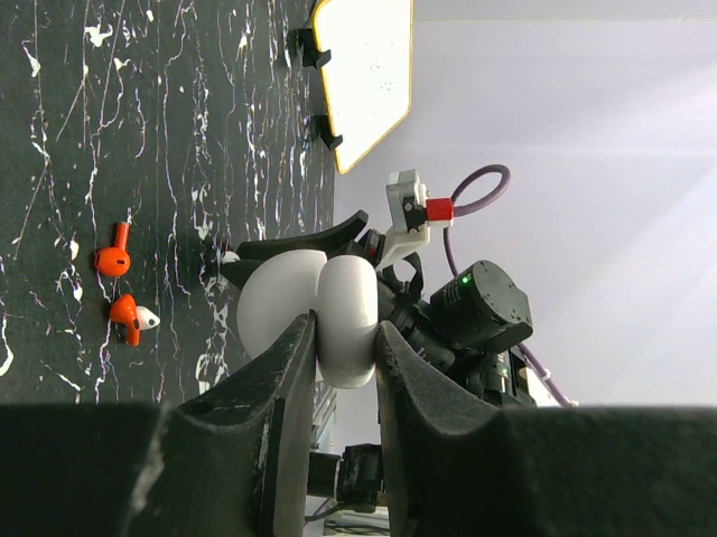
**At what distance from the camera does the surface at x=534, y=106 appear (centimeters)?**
Approx. 82.5 centimeters.

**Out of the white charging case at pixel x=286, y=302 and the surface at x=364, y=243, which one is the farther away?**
The surface at x=364, y=243.

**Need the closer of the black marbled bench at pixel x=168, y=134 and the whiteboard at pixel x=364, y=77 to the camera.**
The black marbled bench.

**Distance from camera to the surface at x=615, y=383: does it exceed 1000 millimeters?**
No.

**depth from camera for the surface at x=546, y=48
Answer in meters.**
Approx. 0.812 meters.

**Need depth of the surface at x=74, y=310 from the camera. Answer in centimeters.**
Approx. 21.6 centimeters.

